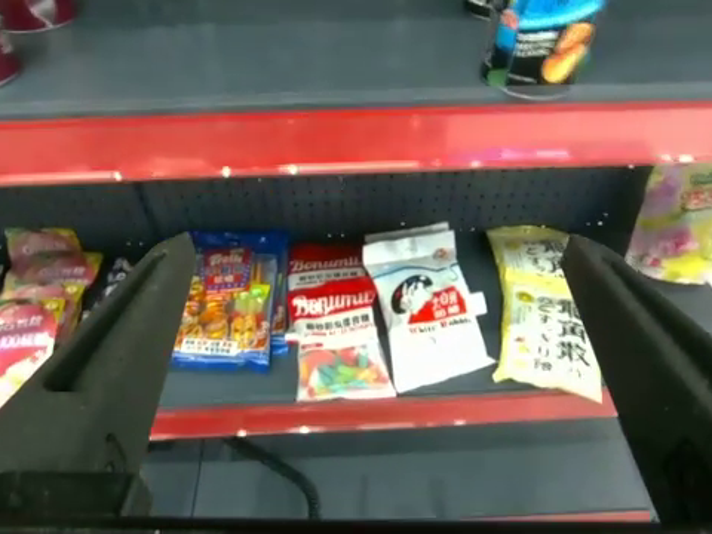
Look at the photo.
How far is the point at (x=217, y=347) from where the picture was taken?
Close to 0.643 metres.
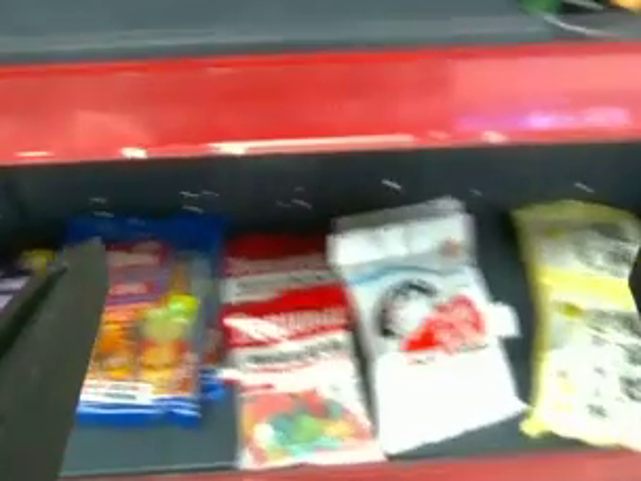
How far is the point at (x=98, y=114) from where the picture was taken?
Close to 0.295 metres.
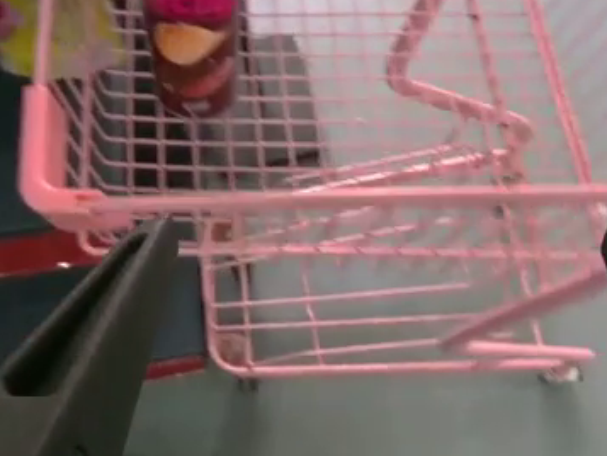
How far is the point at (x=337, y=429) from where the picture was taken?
Close to 0.916 metres.
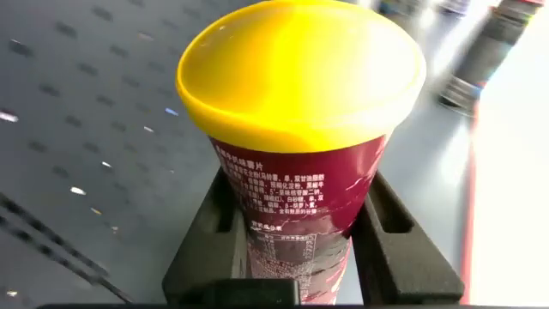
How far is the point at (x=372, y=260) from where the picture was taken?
Close to 0.080 metres.
